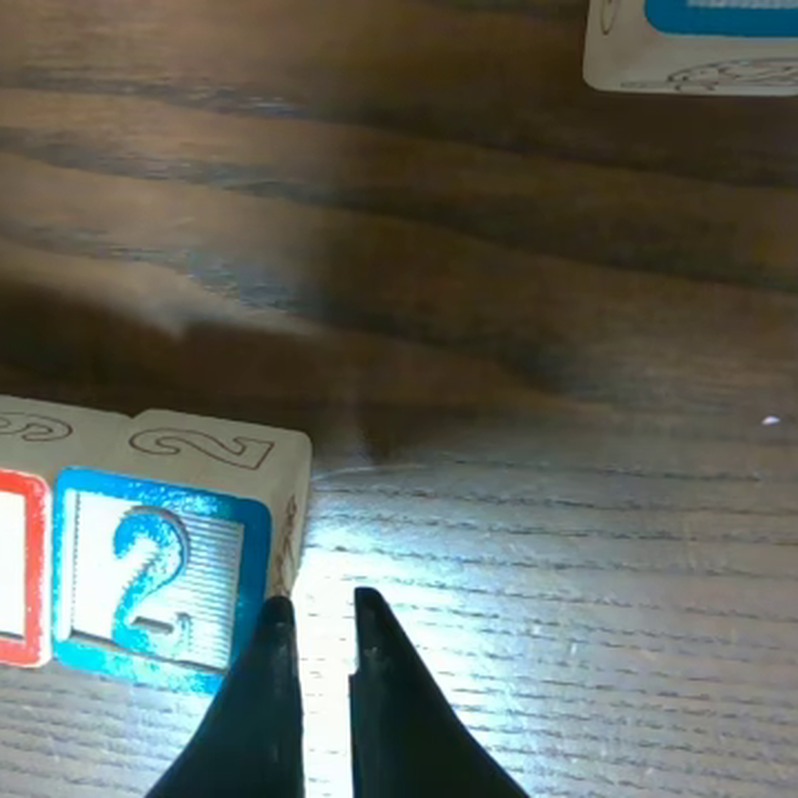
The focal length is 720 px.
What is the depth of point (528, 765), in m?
0.125
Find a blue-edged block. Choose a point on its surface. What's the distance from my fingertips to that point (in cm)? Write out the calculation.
Where the fingertips would meet: at (301, 660), depth ~ 9.5 cm
Blue-edged block: at (160, 544), depth ~ 9.2 cm
Forward = object depth - fingertip depth = 9.2 - 9.5 = -0.3 cm
Right of the fingertips ~ -1.8 cm
Down from the fingertips ~ -1.6 cm
Straight-line distance = sqrt(forward**2 + right**2 + down**2) = sqrt((-0.3)**2 + (-1.8)**2 + (-1.6)**2) = 2.4 cm
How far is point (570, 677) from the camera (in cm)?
12.0
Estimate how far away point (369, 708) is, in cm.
7.1
